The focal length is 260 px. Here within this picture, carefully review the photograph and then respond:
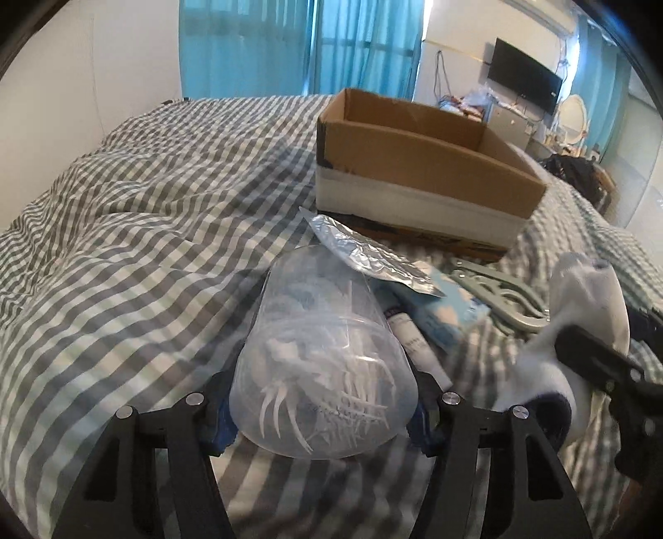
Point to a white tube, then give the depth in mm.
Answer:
[414,344], 147 mm

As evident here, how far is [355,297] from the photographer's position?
10.1 cm

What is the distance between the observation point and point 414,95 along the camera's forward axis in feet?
5.119

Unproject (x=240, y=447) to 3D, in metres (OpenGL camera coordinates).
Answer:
(-0.040, -0.080, -0.103)

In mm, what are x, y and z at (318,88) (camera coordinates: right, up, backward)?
(-32, 1675, -1715)

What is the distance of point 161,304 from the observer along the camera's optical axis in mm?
145

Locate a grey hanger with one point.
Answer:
(506, 294)

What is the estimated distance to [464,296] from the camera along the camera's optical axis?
0.536 feet

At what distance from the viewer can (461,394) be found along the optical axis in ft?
0.466

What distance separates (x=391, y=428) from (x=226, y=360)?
0.105 m

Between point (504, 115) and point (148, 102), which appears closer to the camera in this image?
point (148, 102)

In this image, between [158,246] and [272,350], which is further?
[158,246]

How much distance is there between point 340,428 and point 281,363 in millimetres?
29

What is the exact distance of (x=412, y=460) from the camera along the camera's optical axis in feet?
0.369

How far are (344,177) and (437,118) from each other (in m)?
0.215

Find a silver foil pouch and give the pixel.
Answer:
(373, 257)

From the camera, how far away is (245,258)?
0.199 metres

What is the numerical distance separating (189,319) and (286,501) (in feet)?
0.407

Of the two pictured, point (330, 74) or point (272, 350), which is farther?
point (330, 74)

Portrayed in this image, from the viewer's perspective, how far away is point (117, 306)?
0.117 m

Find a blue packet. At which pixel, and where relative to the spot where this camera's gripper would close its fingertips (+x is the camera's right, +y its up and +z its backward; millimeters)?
[448, 315], offset (82, 14, -20)
